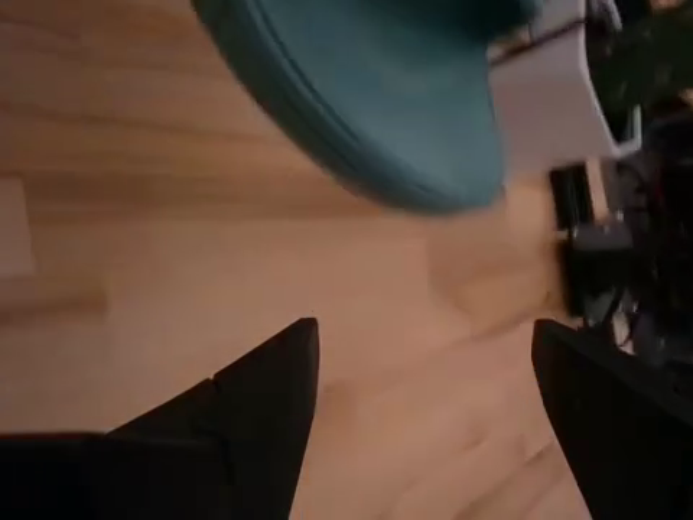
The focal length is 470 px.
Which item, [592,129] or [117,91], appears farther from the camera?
[592,129]

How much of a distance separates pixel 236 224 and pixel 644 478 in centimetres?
25.1

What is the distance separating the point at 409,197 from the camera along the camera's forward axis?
0.117m

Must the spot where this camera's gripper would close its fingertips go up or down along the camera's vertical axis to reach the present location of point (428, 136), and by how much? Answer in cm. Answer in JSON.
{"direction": "up", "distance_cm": 5.3}

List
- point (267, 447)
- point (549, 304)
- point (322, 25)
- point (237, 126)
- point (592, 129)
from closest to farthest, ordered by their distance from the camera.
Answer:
1. point (267, 447)
2. point (322, 25)
3. point (237, 126)
4. point (592, 129)
5. point (549, 304)

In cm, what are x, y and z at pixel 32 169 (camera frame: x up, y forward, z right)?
(4.1, 22.2, -14.1)

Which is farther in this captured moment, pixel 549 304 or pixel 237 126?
pixel 549 304

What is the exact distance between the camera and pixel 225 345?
26.9 cm

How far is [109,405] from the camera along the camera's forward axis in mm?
227

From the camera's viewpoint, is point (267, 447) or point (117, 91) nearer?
point (267, 447)

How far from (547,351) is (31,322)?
215 mm

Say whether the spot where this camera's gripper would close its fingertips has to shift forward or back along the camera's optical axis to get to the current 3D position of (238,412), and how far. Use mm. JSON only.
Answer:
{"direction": "back", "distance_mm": 42}

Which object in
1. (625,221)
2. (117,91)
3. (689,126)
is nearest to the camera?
(117,91)

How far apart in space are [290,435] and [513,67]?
358mm

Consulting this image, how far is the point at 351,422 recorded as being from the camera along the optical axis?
317 millimetres

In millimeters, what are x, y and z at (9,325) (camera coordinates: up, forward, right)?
(-28, 208, -142)

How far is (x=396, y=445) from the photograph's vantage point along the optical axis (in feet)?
1.116

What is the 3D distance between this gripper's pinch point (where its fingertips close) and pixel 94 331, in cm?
18.3

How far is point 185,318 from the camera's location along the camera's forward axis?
257 mm

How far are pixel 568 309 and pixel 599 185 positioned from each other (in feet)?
0.769

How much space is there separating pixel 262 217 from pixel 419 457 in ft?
0.707

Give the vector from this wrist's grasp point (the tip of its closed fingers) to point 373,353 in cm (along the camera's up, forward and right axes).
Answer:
(-4.7, 23.1, 0.1)

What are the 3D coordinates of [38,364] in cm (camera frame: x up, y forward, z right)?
(-4.6, 21.3, -13.4)

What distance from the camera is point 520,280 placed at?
19.29 inches

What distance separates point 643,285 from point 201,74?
51.8cm

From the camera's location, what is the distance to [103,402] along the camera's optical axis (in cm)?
22.6

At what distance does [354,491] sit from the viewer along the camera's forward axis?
310 mm
